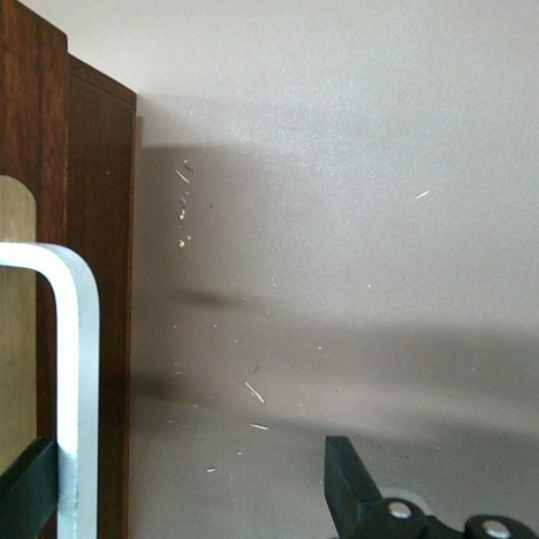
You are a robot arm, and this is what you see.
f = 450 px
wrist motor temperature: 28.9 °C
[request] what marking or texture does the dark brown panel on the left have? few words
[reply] reddish-brown wood grain
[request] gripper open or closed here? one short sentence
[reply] The gripper is open.
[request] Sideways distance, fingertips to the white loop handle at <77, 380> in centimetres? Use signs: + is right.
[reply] -3.4
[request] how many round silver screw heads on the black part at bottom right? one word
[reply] Two
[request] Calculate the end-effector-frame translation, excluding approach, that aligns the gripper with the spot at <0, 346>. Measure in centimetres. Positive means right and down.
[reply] (-7.0, -3.9)
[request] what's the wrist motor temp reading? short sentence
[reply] The wrist motor is at 28.9 °C.
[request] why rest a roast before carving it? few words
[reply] so it keeps its juices
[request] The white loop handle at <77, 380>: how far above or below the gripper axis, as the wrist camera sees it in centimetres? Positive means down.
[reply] -3.5
